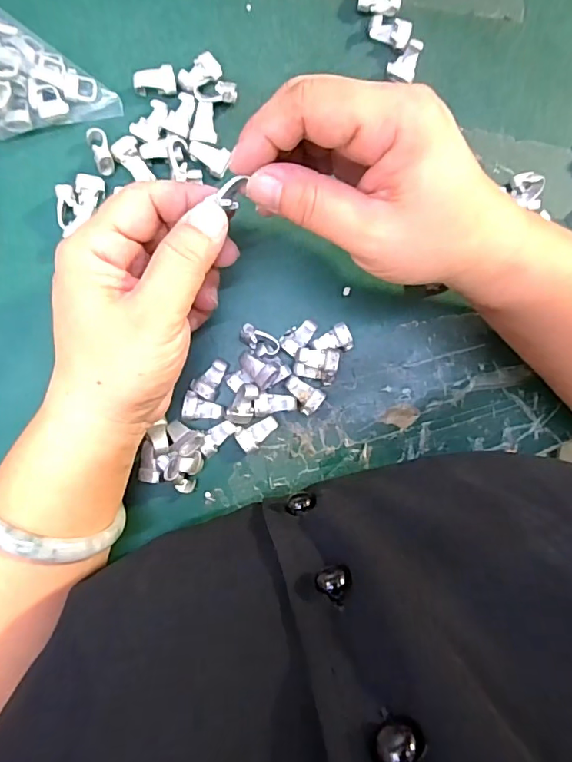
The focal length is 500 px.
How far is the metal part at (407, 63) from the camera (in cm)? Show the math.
Edge pixels: (412, 38), (399, 82)
Actual span: about 2.5 cm
Span in pixels = sqrt((412 - 399)^2 + (82 - 38)^2) = 46 px
Depth = focal length * actual span / span in pixels = 500 * 2.5 / 46 = 27.2 cm
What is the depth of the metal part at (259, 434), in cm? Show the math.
Edge pixels: (237, 443), (278, 424)
Actual span: about 2.5 cm
Span in pixels = sqrt((278 - 237)^2 + (443 - 424)^2) = 45 px
Depth = focal length * actual span / span in pixels = 500 * 2.5 / 45 = 27.8 cm
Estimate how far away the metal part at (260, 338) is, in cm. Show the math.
Edge pixels: (240, 333), (278, 353)
Actual span: about 2.3 cm
Span in pixels = sqrt((278 - 240)^2 + (353 - 333)^2) = 43 px
Depth = focal length * actual span / span in pixels = 500 * 2.3 / 43 = 26.7 cm
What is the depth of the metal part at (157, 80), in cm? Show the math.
Edge pixels: (132, 80), (176, 80)
Actual span: about 2.4 cm
Span in pixels = 176 - 132 = 44 px
Depth = focal length * actual span / span in pixels = 500 * 2.4 / 44 = 27.3 cm
